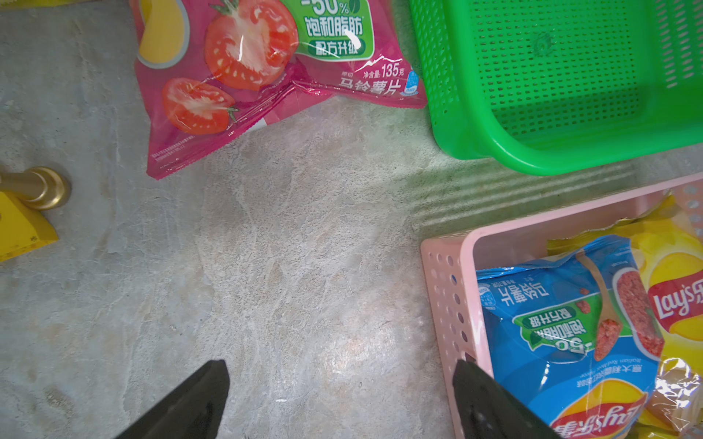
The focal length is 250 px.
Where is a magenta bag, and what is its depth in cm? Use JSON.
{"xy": [235, 64], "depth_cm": 14.0}
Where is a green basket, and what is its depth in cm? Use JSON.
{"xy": [565, 86], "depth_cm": 28.6}
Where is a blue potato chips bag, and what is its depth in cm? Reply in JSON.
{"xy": [577, 371], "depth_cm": 18.3}
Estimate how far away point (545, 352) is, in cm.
18.5
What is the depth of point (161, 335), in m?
0.205
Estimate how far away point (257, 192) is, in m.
0.220
